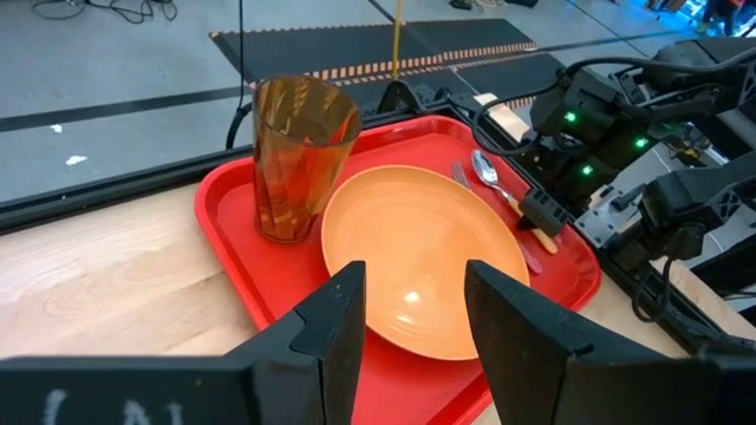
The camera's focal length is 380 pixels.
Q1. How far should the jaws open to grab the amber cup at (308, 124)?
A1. 7.7 cm

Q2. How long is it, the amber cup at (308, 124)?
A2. 15.7 cm

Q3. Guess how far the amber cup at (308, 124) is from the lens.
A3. 35.4 cm

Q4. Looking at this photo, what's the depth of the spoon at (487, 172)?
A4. 58.8 cm

